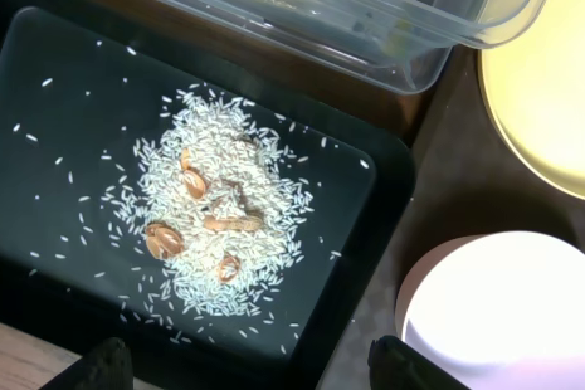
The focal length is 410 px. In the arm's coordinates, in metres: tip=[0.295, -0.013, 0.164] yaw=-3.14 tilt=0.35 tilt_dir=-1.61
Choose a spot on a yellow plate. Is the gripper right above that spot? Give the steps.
Yellow plate: at (564, 77)
Spot straight below the gripper: (241, 240)
Gap right in the image ≈ 0.200 m
Gap up in the image ≈ 0.105 m
Image right, in the arm's axes = (cos(yaw), sin(yaw)) = (cos(-3.14), sin(-3.14)) = (-1.000, -0.002)
Image up, in the arm's axes = (-sin(yaw), cos(yaw)) = (0.002, -1.000)
Move = gap right × image right + gap up × image up = 0.200 × (-1.000, -0.002) + 0.105 × (0.002, -1.000) = (-0.200, -0.105) m
Target = tip + move = (0.295, -0.013) + (-0.200, -0.105) = (0.095, -0.118) m
Length of the move = √((-0.200)² + (-0.105)²) = 0.226 m
Lined up (within 0.02 m)? 0.226 ≥ 0.02, so no
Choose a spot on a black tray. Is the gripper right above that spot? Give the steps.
Black tray: at (234, 375)
Spot straight below the gripper: (241, 240)
Gap right in the image ≈ -0.004 m
Gap up in the image ≈ -0.094 m
Image right, in the arm's axes = (cos(yaw), sin(yaw)) = (cos(-3.14), sin(-3.14)) = (-1.000, -0.002)
Image up, in the arm's axes = (-sin(yaw), cos(yaw)) = (0.002, -1.000)
Move = gap right × image right + gap up × image up = -0.004 × (-1.000, -0.002) + (-0.094) × (0.002, -1.000) = (0.004, 0.094) m
Target = tip + move = (0.295, -0.013) + (0.004, 0.094) = (0.299, 0.081) m
Length of the move = √(0.004² + 0.094²) = 0.094 m
Lined up (within 0.02 m)? 0.094 ≥ 0.02, so no
